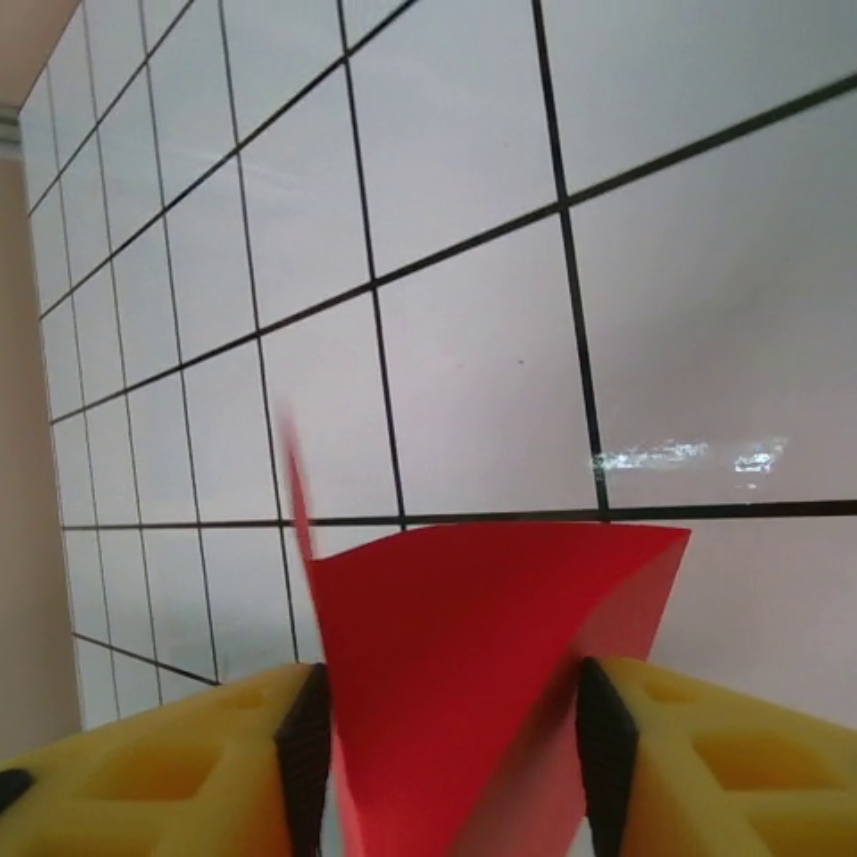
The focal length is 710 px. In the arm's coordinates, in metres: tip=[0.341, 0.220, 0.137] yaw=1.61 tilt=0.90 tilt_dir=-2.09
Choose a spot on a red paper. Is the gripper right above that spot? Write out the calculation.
Red paper: at (481, 691)
Going straight down, the gripper lands at: (462, 693)
Error right in the image ≈ 0.000 m
Error up in the image ≈ -0.001 m
Image right, in the arm's axes = (cos(yaw), sin(yaw)) = (cos(1.61), sin(1.61)) = (-0.039, 0.999)
Image up, in the arm's axes = (-sin(yaw), cos(yaw)) = (-0.999, -0.039)
Move = error right · image right + error up · image up = 0.000 · (-0.039, 0.999) + (-0.001) · (-0.999, -0.039) = (0.001, 0.000) m
New position = tip + move = (0.341, 0.220) + (0.001, 0.000) = (0.342, 0.220) m
Length of the move = √(0.001² + 0.000²) = 0.001 m
Lined up (within 0.02 m)? 0.001 < 0.02, so yes
